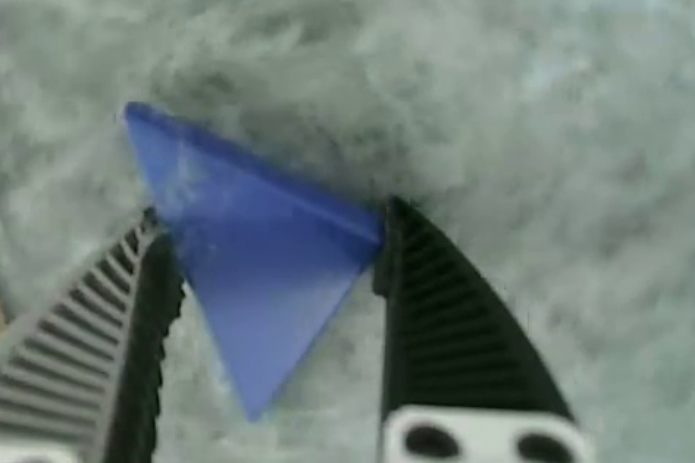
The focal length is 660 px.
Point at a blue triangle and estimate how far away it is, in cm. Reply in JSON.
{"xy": [257, 238], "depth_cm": 11.5}
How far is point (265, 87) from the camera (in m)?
0.114
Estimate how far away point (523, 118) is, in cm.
11.8
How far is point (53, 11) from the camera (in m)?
0.110
